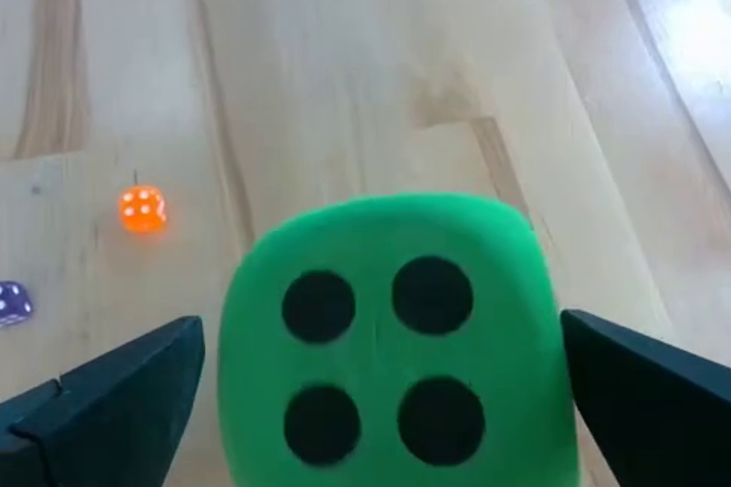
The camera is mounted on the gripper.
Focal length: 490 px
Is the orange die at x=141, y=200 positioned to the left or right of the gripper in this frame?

Left.

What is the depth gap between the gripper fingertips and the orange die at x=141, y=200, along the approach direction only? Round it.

3 in.

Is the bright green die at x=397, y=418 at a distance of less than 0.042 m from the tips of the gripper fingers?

Yes.

